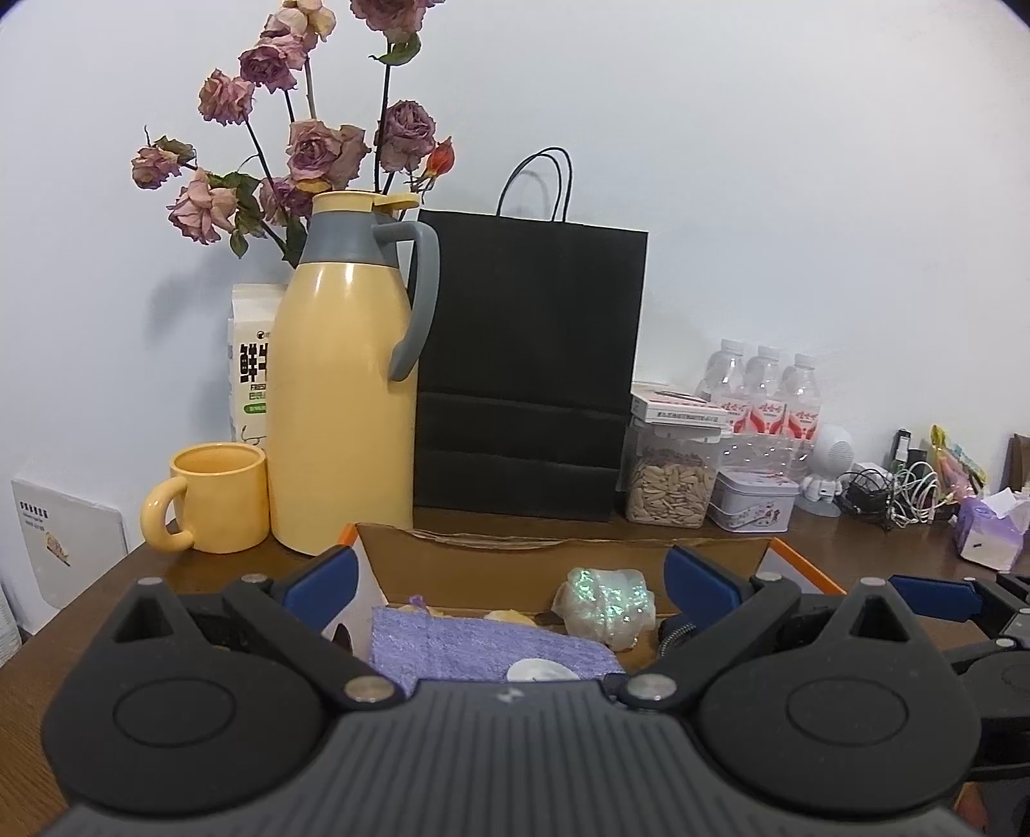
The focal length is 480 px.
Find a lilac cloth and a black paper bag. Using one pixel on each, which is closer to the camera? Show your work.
Lilac cloth: at (412, 646), depth ≈ 19.8 cm
Black paper bag: at (531, 347), depth ≈ 51.1 cm
Comparison: 19.8 < 51.1
Closer: lilac cloth
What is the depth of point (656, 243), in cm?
58.8
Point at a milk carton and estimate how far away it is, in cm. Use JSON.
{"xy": [255, 303], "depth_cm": 43.8}
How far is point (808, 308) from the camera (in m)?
0.609
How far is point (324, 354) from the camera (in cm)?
35.6
